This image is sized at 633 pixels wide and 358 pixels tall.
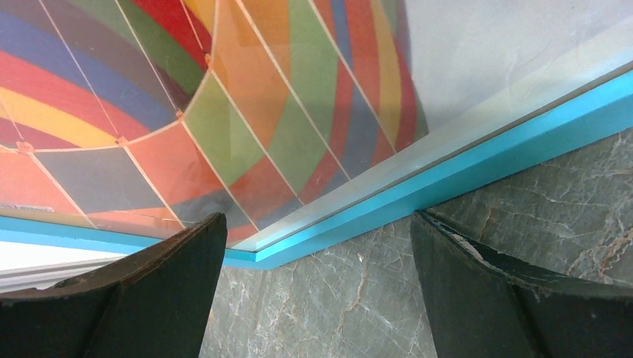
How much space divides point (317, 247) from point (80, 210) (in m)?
0.116

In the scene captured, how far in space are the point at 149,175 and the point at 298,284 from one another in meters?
0.137

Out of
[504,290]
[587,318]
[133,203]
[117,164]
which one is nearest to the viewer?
[587,318]

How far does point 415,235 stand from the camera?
0.460 feet

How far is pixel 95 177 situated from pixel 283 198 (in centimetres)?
7.1

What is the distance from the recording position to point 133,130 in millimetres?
98

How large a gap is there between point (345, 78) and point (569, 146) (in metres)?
0.080

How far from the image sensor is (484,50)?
84 millimetres

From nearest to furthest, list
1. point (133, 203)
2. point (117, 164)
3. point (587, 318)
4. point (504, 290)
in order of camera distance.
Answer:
point (587, 318)
point (504, 290)
point (117, 164)
point (133, 203)

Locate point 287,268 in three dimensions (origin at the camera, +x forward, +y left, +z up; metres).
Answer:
(0.232, 0.024, -0.064)

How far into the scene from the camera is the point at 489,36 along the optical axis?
82mm

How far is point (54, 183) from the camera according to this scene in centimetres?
11.3

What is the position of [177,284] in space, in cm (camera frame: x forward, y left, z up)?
(9.7, 4.4, -3.2)

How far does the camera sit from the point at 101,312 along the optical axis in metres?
0.064

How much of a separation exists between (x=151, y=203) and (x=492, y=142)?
13.4cm

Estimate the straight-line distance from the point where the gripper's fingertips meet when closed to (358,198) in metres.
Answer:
0.022

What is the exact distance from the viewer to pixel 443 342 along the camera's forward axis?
0.110 metres

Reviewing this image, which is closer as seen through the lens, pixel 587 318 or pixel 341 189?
pixel 587 318

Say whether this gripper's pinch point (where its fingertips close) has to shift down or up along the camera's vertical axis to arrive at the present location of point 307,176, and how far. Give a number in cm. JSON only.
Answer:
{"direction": "up", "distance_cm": 2.0}

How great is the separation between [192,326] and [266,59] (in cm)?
8.9

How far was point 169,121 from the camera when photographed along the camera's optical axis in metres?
0.097

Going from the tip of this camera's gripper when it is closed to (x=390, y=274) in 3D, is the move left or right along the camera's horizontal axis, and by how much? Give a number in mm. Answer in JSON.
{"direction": "right", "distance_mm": 37}

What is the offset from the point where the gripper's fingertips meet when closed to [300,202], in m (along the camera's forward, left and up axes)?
(0.001, 0.008, 0.008)

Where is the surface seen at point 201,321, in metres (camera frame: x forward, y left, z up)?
(0.117, 0.044, -0.052)

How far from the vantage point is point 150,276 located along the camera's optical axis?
8.2 centimetres

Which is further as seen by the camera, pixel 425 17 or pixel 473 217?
pixel 473 217

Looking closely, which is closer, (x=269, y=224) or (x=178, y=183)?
(x=178, y=183)
